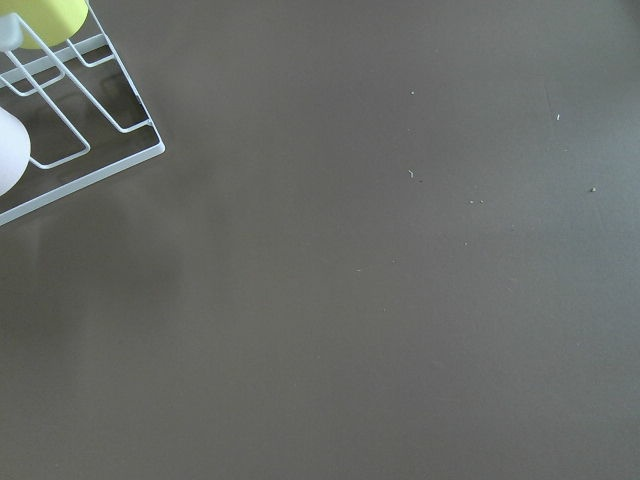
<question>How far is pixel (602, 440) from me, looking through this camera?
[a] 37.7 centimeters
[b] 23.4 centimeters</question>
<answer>a</answer>
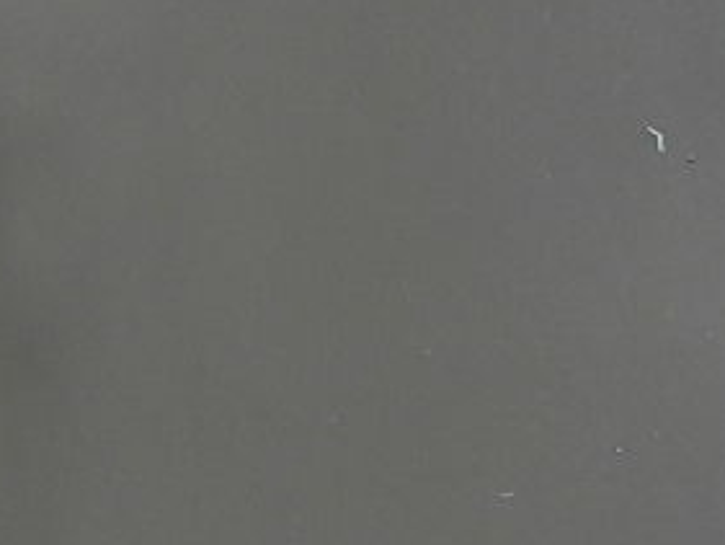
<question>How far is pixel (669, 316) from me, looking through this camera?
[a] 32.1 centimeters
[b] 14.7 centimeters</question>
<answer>a</answer>
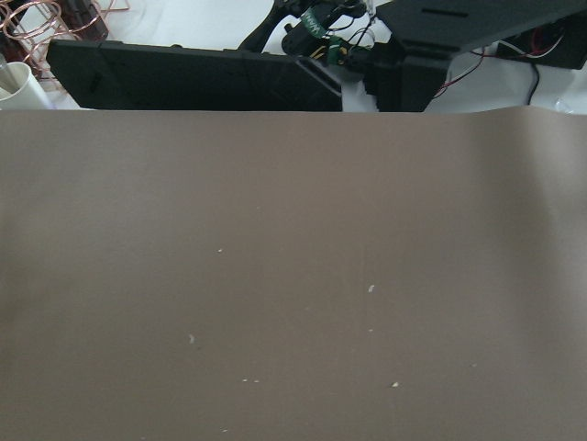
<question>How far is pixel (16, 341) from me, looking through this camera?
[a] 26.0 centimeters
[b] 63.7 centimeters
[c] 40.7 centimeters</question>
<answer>c</answer>
